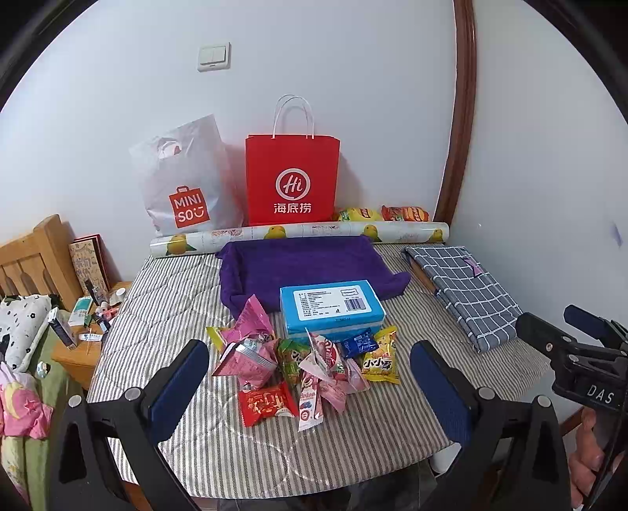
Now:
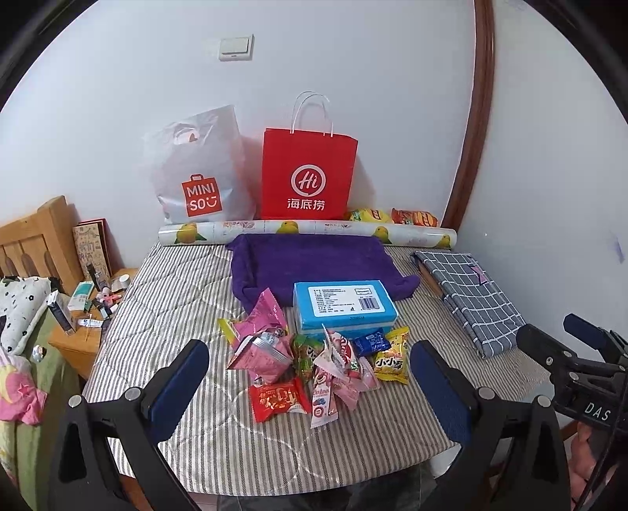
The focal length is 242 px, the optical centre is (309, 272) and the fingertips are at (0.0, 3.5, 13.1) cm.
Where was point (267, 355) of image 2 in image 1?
[250, 361]
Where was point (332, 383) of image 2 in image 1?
[319, 386]
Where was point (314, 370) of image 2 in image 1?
[301, 373]
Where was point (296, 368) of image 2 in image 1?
[282, 372]
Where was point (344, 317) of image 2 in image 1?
[329, 319]
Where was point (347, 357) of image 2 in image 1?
[332, 360]
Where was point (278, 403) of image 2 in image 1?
[265, 407]
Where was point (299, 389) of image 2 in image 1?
[286, 393]
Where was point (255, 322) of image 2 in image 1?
[240, 329]
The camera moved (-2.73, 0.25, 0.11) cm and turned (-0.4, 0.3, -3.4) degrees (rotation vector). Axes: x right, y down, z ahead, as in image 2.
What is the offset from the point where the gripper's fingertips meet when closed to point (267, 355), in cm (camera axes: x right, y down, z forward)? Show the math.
Same point in image 1: (250, 361)
Lens distortion: too large to triangulate
Estimated depth ≈ 25.8 cm
Right of the camera ≈ -4.8 cm
Down from the camera ≈ 9.3 cm
Offset = (right, down, depth) - fingertips = (-4.8, 9.3, 25.8) - (0.0, 3.5, 13.1) = (-4.8, 5.8, 12.7) cm
Between the fingers? no
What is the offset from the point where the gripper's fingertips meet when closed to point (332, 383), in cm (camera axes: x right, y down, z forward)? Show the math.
Same point in image 1: (319, 386)
Lens distortion: too large to triangulate
Estimated depth ≈ 28.9 cm
Right of the camera ≈ 3.0 cm
Down from the camera ≈ 14.2 cm
Offset = (right, down, depth) - fingertips = (3.0, 14.2, 28.9) - (0.0, 3.5, 13.1) = (3.0, 10.7, 15.8) cm
Between the fingers? no
